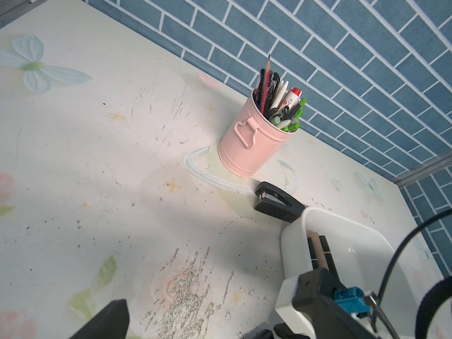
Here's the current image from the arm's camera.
distance camera to the pen cup:
309mm.
the pen cup lateral offset from jaws:
Right: 52mm.
the pen cup up/down from approach axis (gripper frame):
Up: 12mm.
